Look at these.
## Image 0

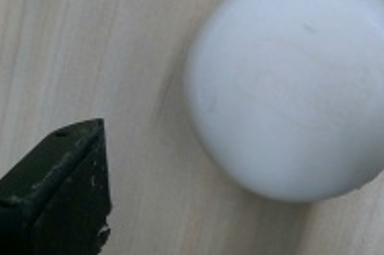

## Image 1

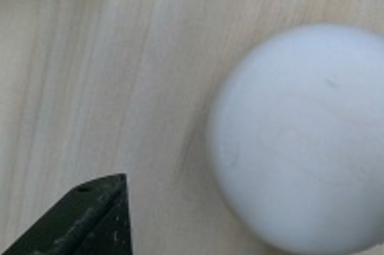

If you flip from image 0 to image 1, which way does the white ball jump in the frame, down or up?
Down.
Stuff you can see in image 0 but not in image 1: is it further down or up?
Down.
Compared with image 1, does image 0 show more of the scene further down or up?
Down.
